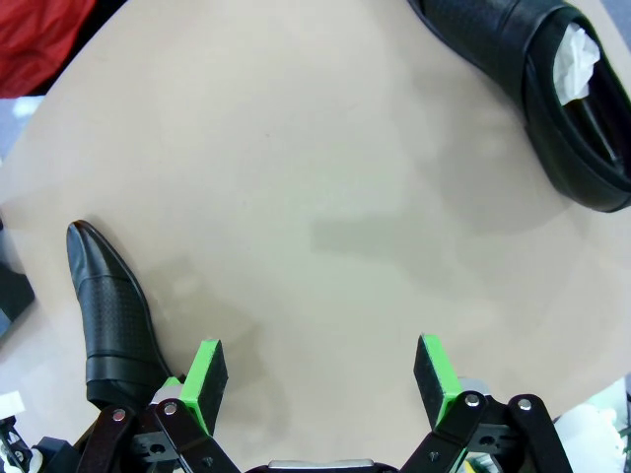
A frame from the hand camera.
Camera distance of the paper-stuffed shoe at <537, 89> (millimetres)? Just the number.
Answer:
159
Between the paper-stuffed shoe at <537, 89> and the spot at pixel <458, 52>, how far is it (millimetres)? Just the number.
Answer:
90
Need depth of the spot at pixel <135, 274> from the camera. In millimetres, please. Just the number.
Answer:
335
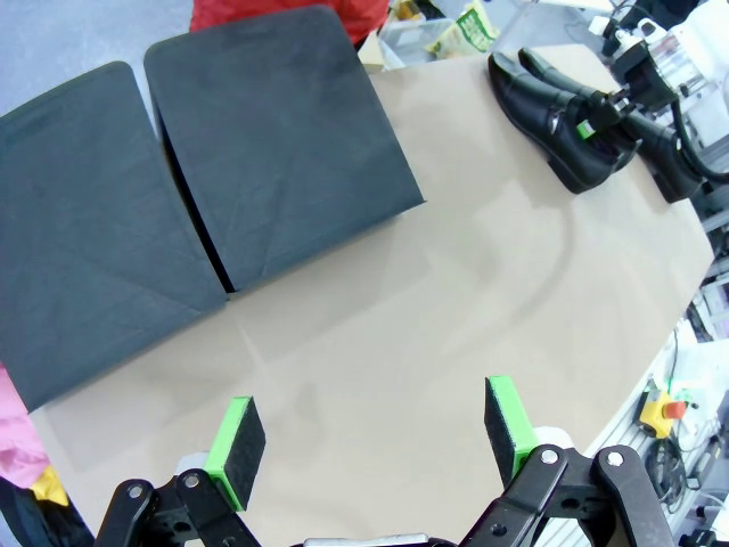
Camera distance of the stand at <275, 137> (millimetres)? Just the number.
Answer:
360
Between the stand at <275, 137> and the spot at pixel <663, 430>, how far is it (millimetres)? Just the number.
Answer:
856
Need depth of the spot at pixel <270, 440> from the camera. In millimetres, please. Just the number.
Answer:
369
